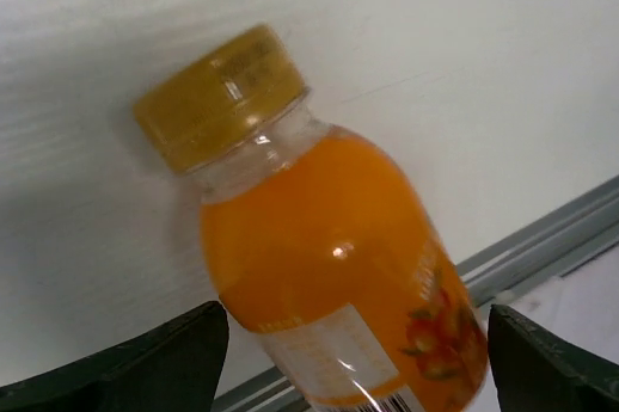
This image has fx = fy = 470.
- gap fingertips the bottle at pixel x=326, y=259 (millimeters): 45
